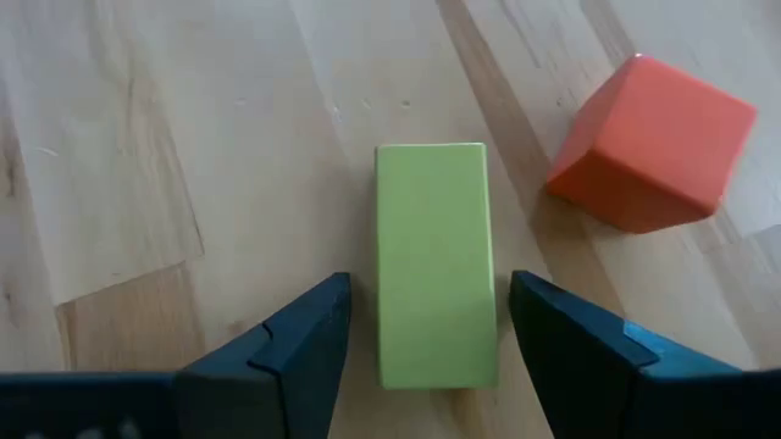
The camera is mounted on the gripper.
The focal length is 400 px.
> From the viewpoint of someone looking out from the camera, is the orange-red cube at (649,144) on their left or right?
right
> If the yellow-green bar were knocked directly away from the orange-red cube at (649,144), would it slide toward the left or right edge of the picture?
left
